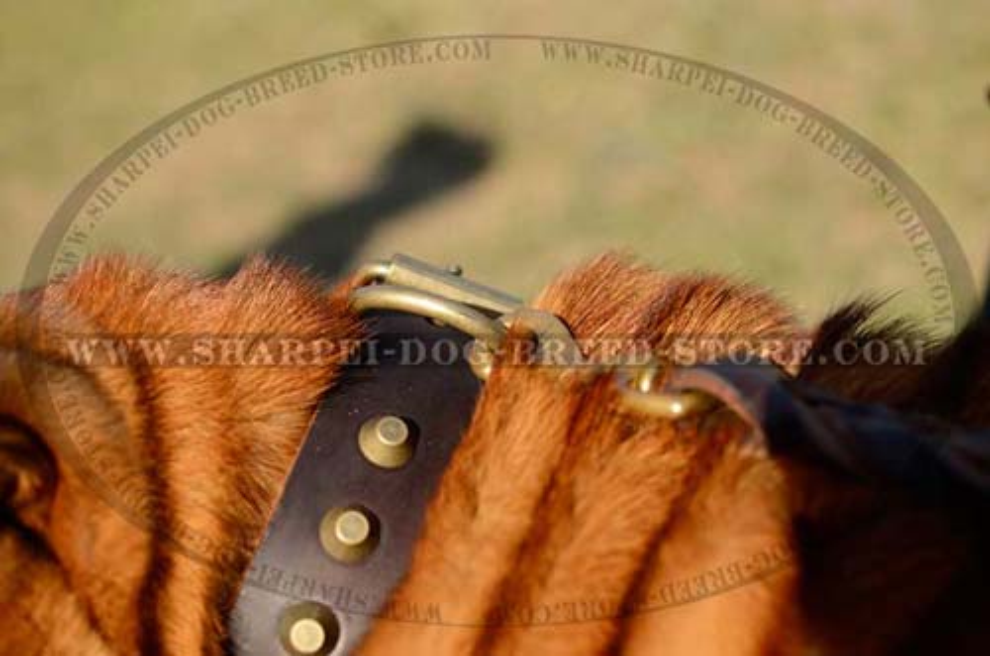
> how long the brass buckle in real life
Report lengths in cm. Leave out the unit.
4.6
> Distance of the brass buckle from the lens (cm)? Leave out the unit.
52.8
